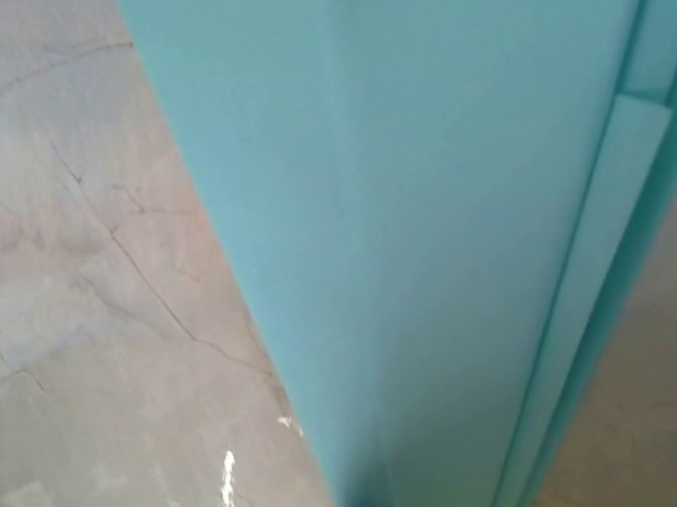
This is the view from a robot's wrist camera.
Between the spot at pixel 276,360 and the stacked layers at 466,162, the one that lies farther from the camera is the spot at pixel 276,360.
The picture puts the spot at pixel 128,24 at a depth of 0.107m.
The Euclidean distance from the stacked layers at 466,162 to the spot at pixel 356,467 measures 0.048m.
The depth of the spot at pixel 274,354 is 0.098m.
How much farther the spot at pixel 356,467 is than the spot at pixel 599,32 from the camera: 0.034m.
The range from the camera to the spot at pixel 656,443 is 0.060m.
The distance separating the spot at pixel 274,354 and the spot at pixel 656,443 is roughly 0.056m.
